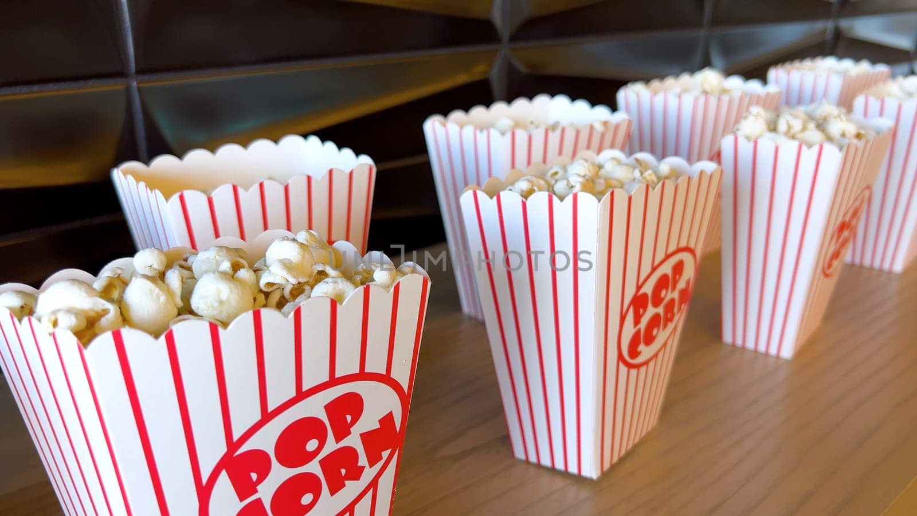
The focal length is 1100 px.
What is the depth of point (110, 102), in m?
0.688
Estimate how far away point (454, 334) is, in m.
0.813
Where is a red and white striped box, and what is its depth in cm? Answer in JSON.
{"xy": [588, 308], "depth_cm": 59.5}
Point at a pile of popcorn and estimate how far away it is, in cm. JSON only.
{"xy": [594, 176], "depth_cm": 63.8}
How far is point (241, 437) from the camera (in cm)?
47.7
